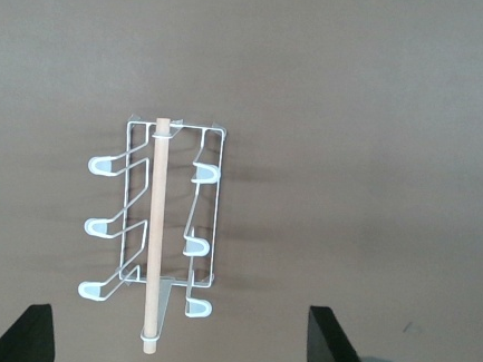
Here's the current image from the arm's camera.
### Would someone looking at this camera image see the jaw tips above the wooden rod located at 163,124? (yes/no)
no

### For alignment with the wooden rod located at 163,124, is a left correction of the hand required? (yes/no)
yes

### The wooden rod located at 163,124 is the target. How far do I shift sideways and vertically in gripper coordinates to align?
left by 34mm, then up by 83mm

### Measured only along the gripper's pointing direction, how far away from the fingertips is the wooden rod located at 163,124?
270mm

